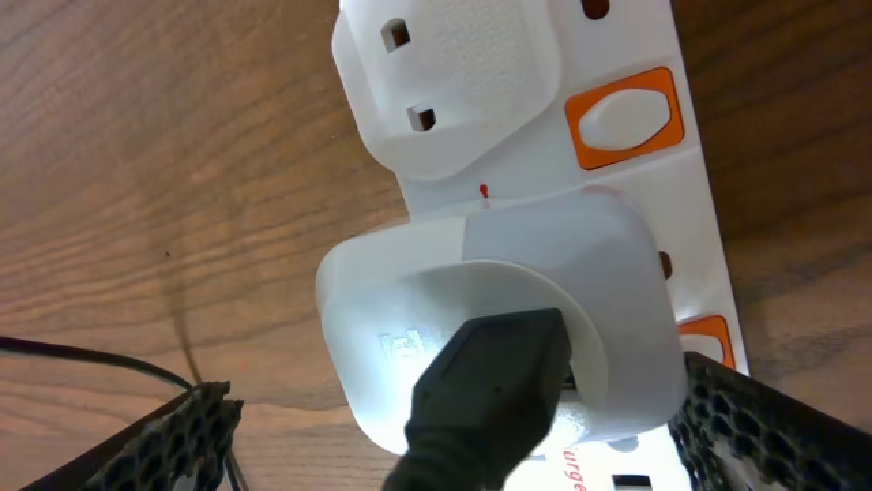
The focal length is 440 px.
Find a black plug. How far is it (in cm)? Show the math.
Pixel: (485, 396)
Endpoints: (417, 383), (550, 424)
Size in pixels = sqrt((550 - 417)^2 + (424 - 383)^2) = 139 px
Physical size: about 1.6 cm
Depth = focal length * physical size / size in pixels = 440 * 1.6 / 139 = 5.1 cm
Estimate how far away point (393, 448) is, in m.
0.094
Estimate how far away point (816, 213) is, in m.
0.100
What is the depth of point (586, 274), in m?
0.068
